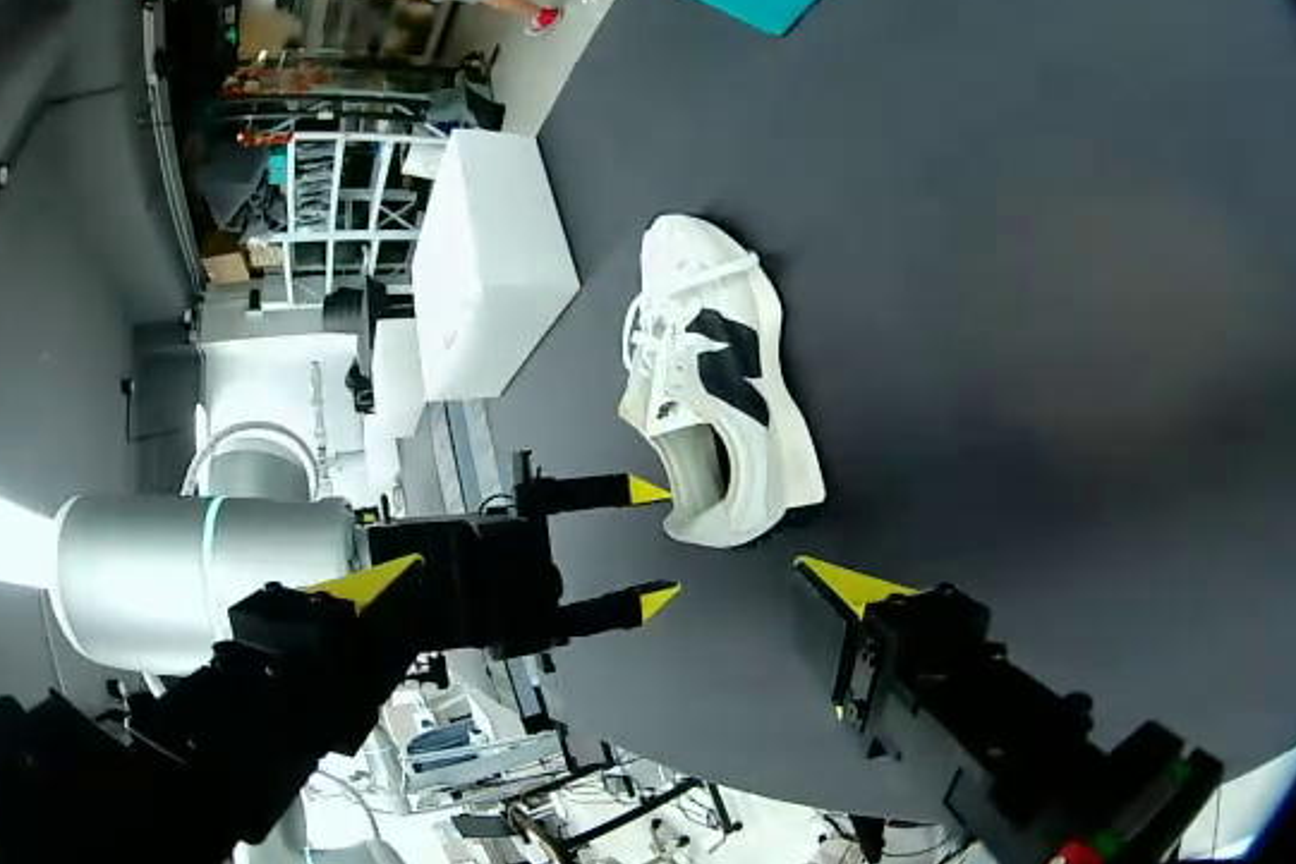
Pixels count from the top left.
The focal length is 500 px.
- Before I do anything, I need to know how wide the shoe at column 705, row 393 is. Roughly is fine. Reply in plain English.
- About 13cm across.
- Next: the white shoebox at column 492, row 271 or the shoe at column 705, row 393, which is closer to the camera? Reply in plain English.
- The shoe is nearer.
